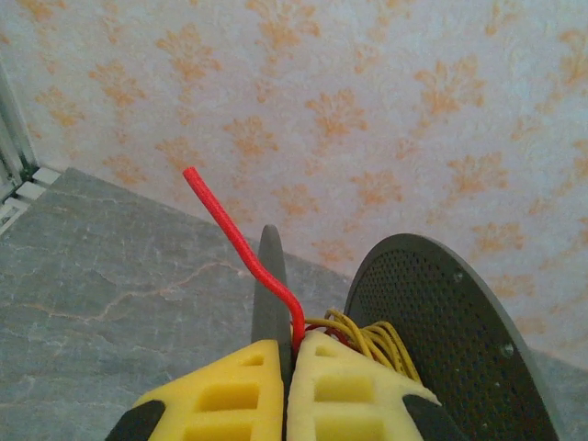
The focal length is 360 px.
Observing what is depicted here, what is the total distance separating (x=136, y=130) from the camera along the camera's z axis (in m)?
0.401

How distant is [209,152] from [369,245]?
22.1 cm

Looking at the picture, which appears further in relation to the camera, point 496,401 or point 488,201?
point 488,201

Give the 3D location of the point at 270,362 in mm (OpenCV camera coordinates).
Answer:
(-4, 30, 76)

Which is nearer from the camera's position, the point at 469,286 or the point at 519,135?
the point at 469,286

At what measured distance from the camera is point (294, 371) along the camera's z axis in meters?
0.073

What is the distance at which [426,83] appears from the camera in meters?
0.287

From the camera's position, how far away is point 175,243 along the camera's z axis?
45.7 cm

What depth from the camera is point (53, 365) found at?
344 millimetres

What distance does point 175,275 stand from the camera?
1.417ft

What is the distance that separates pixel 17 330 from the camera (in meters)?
0.353

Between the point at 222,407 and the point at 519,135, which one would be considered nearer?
the point at 222,407

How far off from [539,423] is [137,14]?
36.4cm

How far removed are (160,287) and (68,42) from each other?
26.5cm

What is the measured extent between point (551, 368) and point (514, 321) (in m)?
0.099

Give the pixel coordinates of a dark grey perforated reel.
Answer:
(450, 340)

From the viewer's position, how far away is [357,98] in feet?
1.021

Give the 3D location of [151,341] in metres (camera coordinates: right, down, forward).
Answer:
(-0.147, 0.127, 0.381)
